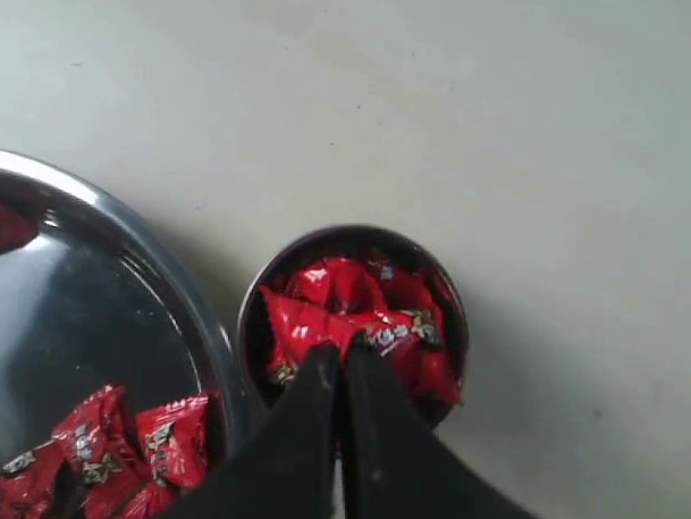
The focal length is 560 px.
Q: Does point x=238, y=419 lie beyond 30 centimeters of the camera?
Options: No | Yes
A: No
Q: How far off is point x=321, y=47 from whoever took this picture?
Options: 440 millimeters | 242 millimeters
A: 242 millimeters
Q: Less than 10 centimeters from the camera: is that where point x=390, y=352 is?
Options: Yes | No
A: No
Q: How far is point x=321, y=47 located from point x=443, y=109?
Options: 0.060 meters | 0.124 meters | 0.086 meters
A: 0.060 meters
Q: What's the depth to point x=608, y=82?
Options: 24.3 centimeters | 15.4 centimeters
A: 24.3 centimeters
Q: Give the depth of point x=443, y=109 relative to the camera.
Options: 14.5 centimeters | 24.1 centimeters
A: 24.1 centimeters
